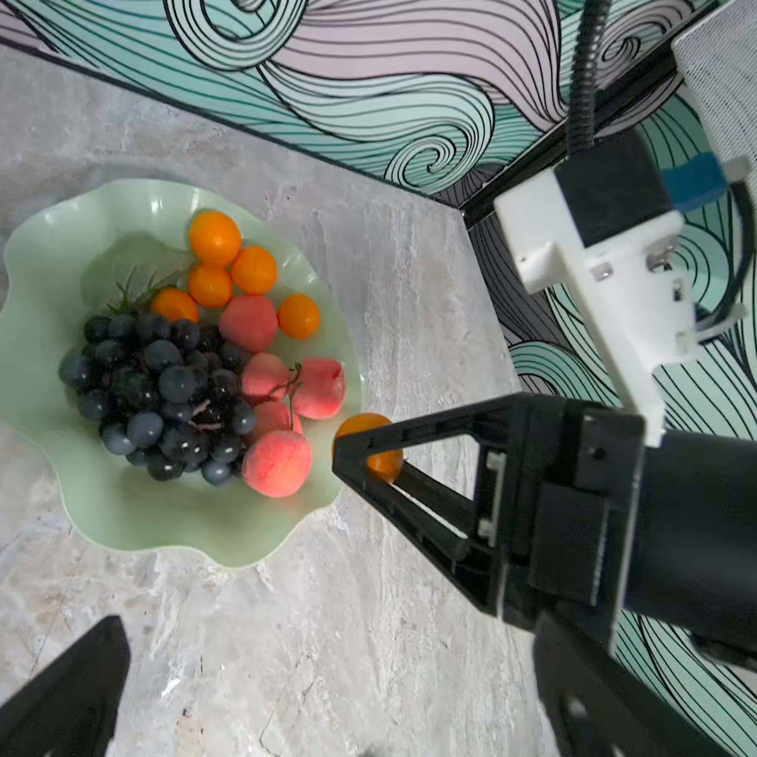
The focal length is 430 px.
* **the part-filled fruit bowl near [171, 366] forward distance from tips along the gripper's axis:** 14.3 cm.
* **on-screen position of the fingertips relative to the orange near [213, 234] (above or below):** Below.
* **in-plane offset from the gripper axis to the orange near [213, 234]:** Left: 7.4 cm; up: 4.8 cm.
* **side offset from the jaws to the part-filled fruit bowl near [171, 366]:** Left: 8.2 cm.
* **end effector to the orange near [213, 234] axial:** 22.7 cm.
